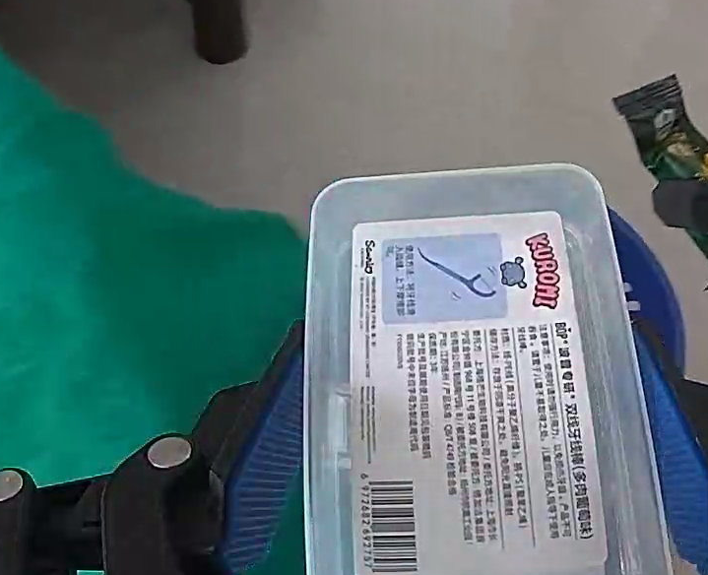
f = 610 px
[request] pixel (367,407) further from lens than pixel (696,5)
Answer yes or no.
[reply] No
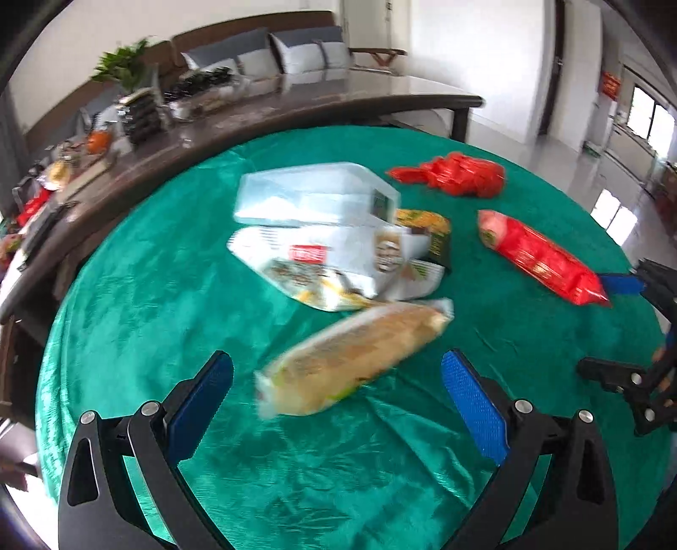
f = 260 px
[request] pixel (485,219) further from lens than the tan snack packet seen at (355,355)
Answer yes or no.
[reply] Yes
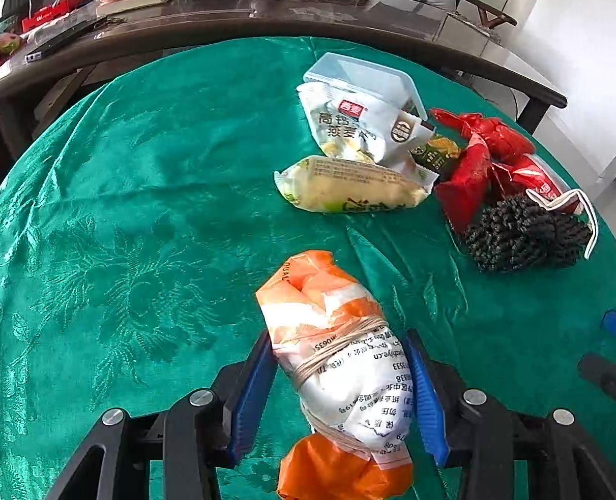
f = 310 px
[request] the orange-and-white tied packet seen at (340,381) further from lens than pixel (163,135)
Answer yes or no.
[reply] No
